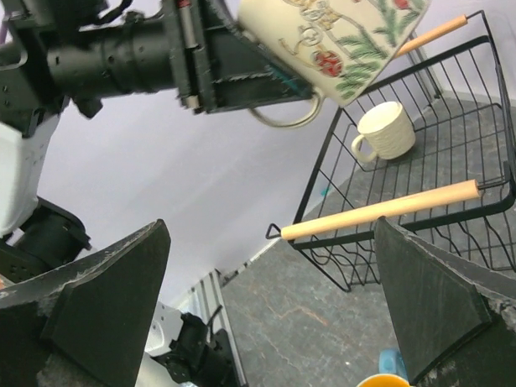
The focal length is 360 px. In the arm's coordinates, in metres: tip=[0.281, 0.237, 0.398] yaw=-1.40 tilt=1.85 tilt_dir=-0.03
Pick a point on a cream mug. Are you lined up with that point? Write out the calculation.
Cream mug: pixel (334, 28)
Where the gripper would land if lowered straight down: below the picture
Gap right in the picture ≈ 0.066 m
Gap up in the picture ≈ 0.143 m
Picture right, in the arm's axes = (cos(yaw), sin(yaw)) = (cos(-1.40), sin(-1.40)) = (0.170, -0.985)
Picture up, in the arm's axes = (-sin(yaw), cos(yaw)) = (0.985, 0.170)
Move = gap right × picture right + gap up × picture up = 0.066 × (0.170, -0.985) + 0.143 × (0.985, 0.170) = (0.152, -0.041) m
New position = tip + move = (0.281, 0.237) + (0.152, -0.041) = (0.433, 0.196) m
Length of the move = √(0.152² + (-0.041)²) = 0.157 m
Lined up (within 0.02 m)? 0.157 ≥ 0.02, so no
